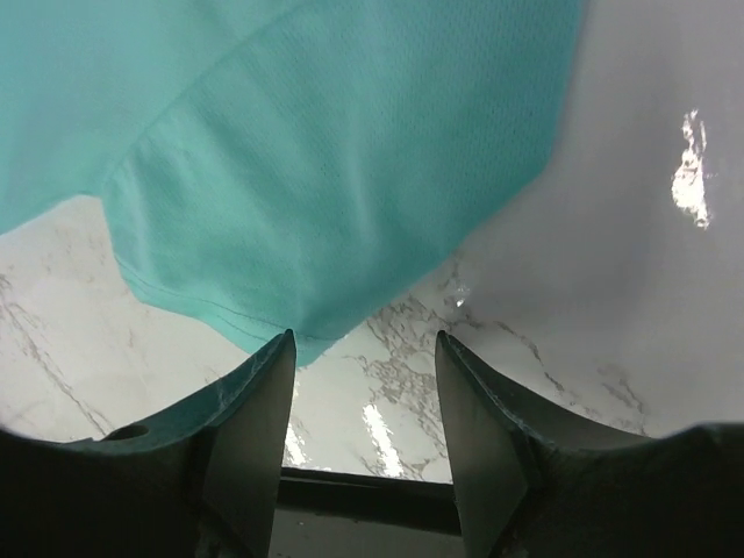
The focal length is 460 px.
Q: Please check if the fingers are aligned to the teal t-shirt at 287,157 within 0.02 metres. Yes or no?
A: no
